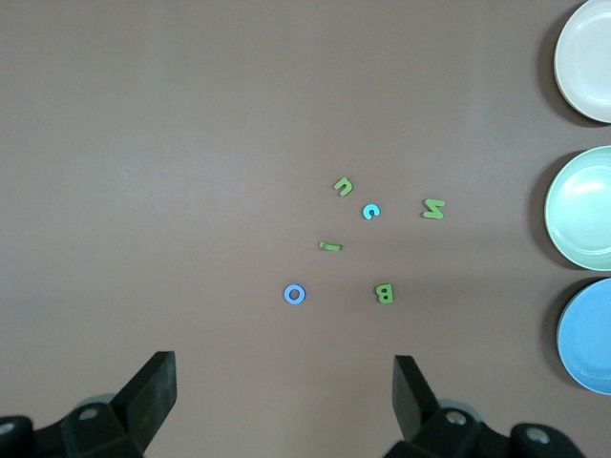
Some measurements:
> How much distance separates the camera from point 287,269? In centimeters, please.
I'd say 61.3 cm.
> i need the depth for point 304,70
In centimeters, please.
About 58.9 cm from the camera.
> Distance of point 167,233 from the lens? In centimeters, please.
Roughly 60.8 cm from the viewpoint.
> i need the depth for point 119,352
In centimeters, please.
Depth: 62.3 cm.
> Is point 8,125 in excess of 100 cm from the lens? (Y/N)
N.
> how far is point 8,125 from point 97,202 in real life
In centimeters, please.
18.9 cm or so.
